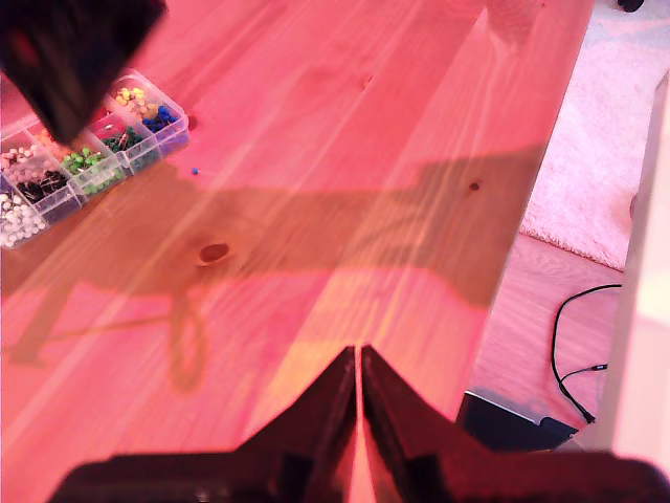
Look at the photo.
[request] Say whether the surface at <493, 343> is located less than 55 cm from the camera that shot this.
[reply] No.
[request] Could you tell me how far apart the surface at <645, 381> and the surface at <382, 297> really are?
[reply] 13.3 cm.
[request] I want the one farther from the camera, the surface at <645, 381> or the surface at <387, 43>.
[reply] The surface at <387, 43>.
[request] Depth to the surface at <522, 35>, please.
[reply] 38.9 cm.
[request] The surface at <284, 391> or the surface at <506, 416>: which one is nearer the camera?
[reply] The surface at <284, 391>.
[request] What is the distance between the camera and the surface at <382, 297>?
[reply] 25.4 cm.
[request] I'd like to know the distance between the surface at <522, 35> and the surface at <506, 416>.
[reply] 75.3 cm.
